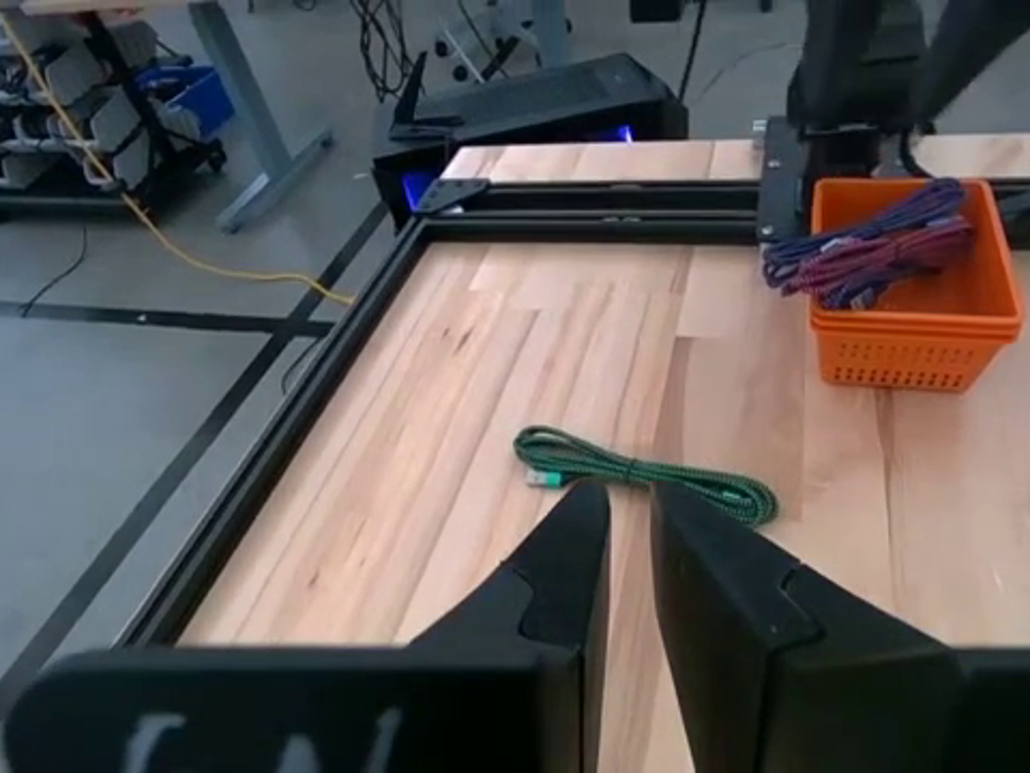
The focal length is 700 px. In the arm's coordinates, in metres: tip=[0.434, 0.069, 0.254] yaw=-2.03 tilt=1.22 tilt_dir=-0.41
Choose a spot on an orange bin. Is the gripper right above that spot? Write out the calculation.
Orange bin: at (923, 342)
Going straight down, the gripper lands: below the image
Error right in the image ≈ 0.175 m
Error up in the image ≈ 0.260 m
Image right, in the arm's axes = (cos(yaw), sin(yaw)) = (cos(-2.03), sin(-2.03)) = (-0.443, -0.896)
Image up, in the arm's axes = (-sin(yaw), cos(yaw)) = (0.896, -0.443)
Move = error right × image right + error up × image up = 0.175 × (-0.443, -0.896) + 0.260 × (0.896, -0.443) = (0.155, -0.272) m
Goal = tip + move = (0.434, 0.069) + (0.155, -0.272) = (0.589, -0.203) m
Distance to move = √(0.155² + (-0.272)²) = 0.313 m
Lined up (within 0.02 m)? 0.313 ≥ 0.02, so no
